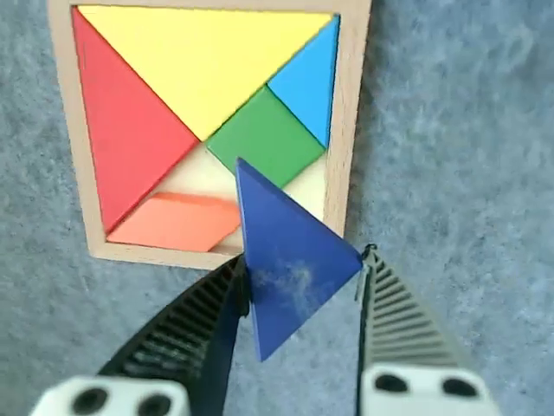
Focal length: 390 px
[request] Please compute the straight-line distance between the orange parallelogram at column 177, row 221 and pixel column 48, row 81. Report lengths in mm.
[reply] 83
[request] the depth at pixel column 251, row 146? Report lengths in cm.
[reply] 15.7
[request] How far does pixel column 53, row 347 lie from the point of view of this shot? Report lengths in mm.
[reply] 238
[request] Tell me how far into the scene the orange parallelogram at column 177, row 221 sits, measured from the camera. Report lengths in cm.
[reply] 17.7
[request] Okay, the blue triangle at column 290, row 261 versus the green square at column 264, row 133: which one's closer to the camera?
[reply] blue triangle
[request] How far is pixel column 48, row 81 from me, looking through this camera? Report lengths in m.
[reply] 0.171
